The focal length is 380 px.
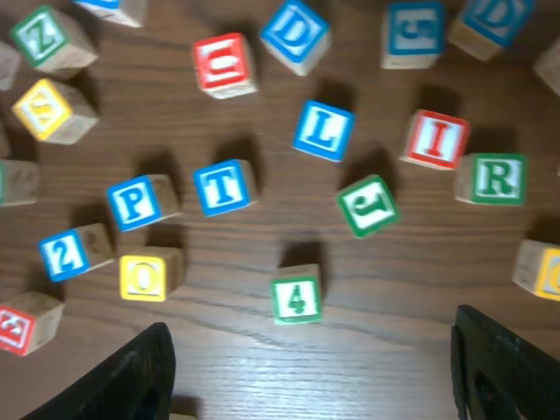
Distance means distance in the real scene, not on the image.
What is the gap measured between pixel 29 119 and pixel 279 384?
24.9cm

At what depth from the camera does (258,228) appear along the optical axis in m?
0.269

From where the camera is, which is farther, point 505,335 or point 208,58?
point 208,58

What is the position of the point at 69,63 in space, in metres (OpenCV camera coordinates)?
(-0.144, -0.100, 0.265)

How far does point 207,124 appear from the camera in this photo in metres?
0.268

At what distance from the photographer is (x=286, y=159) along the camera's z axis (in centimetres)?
26.2

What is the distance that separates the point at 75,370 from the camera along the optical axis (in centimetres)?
30.2

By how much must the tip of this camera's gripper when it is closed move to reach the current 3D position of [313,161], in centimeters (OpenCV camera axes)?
(1.8, -6.8, 16.5)

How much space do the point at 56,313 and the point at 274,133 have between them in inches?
8.34

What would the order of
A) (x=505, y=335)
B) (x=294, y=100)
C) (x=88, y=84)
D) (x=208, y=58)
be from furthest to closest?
(x=88, y=84)
(x=294, y=100)
(x=208, y=58)
(x=505, y=335)

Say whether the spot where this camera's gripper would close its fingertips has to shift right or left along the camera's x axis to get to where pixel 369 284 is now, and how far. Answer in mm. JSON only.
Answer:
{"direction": "right", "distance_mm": 57}

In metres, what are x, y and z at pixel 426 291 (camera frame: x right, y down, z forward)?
(0.101, 0.056, 0.255)

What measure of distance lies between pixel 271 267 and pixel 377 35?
0.173 m

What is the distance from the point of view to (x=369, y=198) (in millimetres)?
227

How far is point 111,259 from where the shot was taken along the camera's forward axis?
0.929 feet

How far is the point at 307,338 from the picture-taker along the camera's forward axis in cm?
27.1

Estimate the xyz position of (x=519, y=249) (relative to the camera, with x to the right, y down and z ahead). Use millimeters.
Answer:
(161, 26, 243)

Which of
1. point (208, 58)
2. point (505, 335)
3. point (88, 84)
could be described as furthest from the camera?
point (88, 84)

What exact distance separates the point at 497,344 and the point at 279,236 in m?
0.201

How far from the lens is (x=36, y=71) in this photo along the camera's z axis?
11.20 inches

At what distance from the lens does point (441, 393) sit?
0.260 meters

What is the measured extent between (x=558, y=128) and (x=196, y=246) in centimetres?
25.7

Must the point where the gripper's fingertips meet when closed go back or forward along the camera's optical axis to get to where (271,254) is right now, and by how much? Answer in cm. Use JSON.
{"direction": "forward", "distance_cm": 17.5}

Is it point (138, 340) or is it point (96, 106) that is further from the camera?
point (96, 106)

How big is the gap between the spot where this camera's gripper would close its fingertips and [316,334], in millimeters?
185

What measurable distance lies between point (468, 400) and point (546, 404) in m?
0.031

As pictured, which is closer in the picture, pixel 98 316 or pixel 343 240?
pixel 343 240
